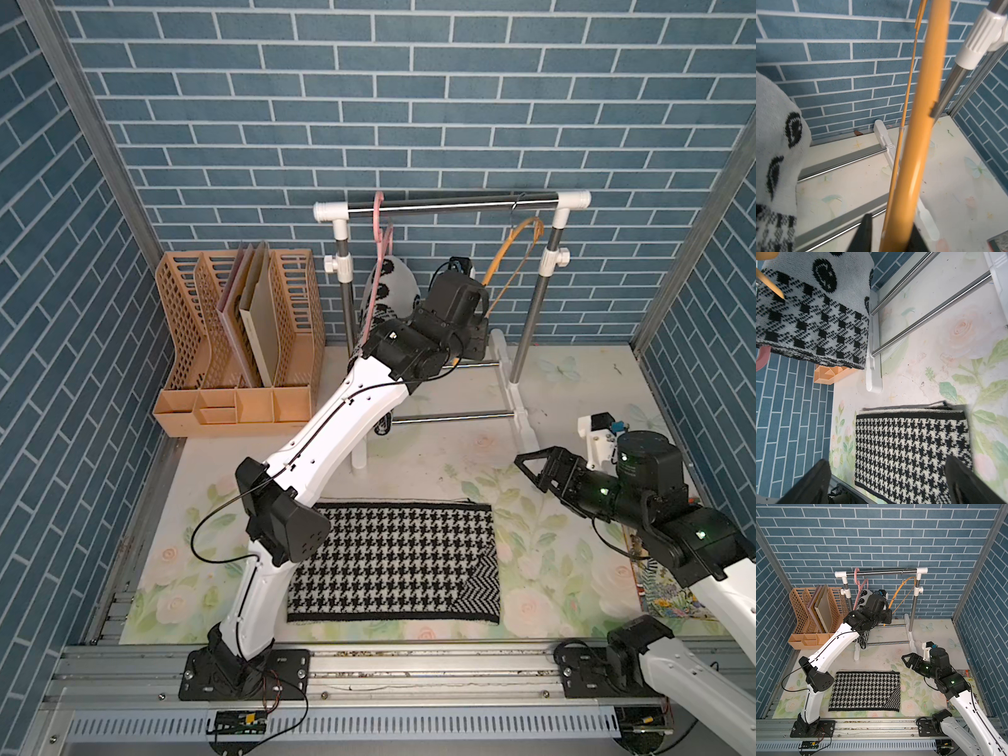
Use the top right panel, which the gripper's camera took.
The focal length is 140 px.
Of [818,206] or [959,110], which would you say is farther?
[959,110]

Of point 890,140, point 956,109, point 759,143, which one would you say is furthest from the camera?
point 956,109

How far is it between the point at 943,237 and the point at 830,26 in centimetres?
54.5

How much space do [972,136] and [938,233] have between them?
0.434 meters

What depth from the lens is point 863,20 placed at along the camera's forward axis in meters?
0.285

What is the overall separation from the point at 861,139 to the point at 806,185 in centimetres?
21.3

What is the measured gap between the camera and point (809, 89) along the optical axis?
1.166ft

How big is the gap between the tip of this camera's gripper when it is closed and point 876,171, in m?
0.368

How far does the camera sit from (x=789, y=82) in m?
0.326

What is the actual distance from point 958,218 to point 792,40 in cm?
58.8

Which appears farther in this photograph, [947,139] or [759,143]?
[947,139]

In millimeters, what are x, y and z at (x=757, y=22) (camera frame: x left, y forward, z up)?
(199, 243, 155)

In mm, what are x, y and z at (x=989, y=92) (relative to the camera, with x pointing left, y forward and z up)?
(-410, 530, 119)

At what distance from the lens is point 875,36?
31.5 centimetres

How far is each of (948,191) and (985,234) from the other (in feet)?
0.477

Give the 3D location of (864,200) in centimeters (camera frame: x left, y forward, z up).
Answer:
(5.1, 39.7, -20.2)

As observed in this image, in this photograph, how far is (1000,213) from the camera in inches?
16.94

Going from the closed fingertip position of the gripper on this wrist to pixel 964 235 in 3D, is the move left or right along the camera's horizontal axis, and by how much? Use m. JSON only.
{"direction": "right", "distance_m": 0.236}

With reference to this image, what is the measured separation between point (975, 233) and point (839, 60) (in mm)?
574

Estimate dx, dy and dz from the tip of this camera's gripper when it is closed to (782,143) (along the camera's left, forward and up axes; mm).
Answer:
(119, 76, 36)

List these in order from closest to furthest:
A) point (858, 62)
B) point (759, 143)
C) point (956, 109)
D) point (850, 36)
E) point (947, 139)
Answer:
point (759, 143), point (850, 36), point (858, 62), point (947, 139), point (956, 109)

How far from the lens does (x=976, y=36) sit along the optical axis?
154 millimetres

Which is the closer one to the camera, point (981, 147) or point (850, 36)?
point (850, 36)

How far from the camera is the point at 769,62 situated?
0.288 meters

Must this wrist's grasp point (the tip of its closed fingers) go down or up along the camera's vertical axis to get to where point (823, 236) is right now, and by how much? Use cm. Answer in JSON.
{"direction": "down", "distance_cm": 20.1}

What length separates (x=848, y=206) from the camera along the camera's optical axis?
15.13 inches

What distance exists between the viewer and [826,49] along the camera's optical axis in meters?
0.301
